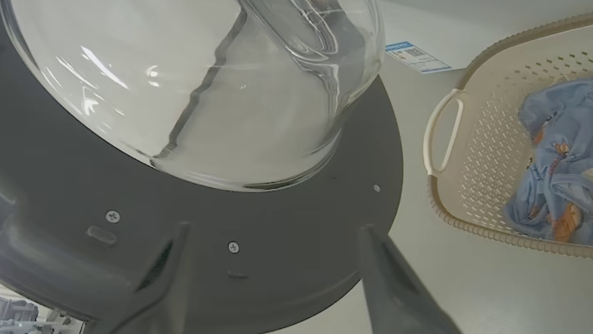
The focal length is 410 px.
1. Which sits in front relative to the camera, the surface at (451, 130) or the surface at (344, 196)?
The surface at (344, 196) is in front.
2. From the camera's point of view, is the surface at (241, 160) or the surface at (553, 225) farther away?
The surface at (553, 225) is farther.
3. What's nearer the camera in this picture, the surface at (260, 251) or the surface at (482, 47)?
The nearer one is the surface at (260, 251).
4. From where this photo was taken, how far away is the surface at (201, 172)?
The surface at (201, 172) sits about 27.8 centimeters away.
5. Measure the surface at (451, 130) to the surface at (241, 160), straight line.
I'd say 34.4 centimeters.
